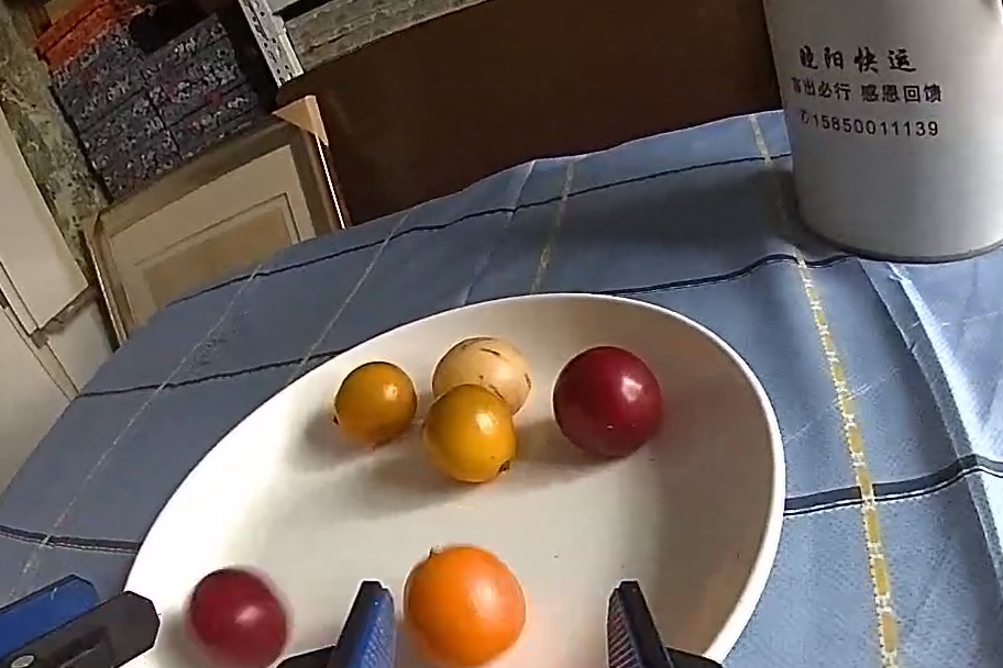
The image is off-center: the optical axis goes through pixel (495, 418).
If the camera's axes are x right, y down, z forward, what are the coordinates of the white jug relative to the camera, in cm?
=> (17.8, -17.6, 23.4)
